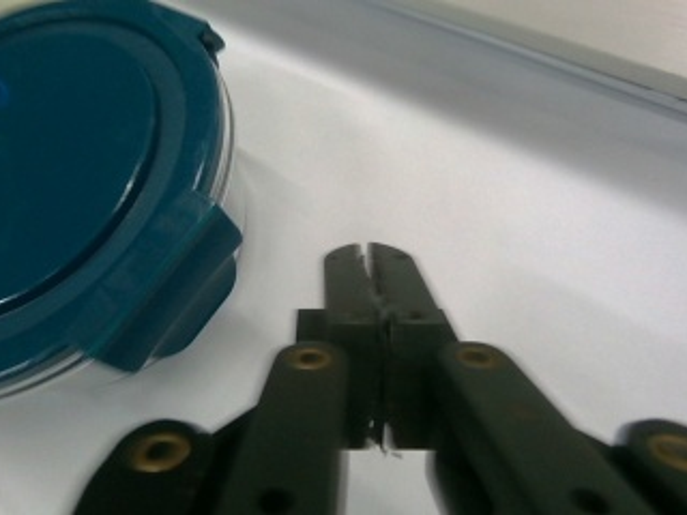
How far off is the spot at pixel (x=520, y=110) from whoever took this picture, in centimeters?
approx. 20.3 cm

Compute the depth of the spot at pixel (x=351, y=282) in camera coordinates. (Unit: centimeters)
approx. 9.3 cm

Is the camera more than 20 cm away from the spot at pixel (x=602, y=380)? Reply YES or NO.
NO

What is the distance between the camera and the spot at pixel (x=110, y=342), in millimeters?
approx. 110 mm

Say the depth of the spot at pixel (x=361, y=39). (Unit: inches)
approx. 9.2 in

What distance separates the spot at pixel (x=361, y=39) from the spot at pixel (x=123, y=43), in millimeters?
approx. 122 mm

